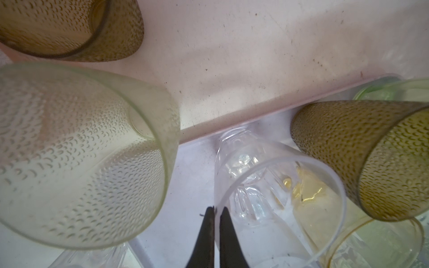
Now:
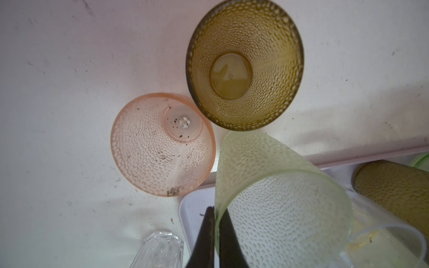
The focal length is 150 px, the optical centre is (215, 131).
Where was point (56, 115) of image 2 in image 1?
out of view
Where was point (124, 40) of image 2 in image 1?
out of view
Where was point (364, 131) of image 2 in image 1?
[291, 73]
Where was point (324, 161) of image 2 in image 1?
[255, 115]
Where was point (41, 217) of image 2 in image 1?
out of view
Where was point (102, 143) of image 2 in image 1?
out of view
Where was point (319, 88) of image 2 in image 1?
[226, 29]
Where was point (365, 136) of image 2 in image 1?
[294, 79]
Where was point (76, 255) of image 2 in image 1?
out of view
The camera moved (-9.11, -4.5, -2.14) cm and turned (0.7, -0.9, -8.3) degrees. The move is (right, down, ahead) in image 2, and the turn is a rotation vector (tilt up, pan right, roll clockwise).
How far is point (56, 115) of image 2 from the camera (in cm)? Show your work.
Same point in image 1: out of view, so can't triangulate
Depth ~ 17.3 cm
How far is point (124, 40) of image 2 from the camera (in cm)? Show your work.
Same point in image 1: out of view, so can't triangulate
Depth ~ 15.4 cm
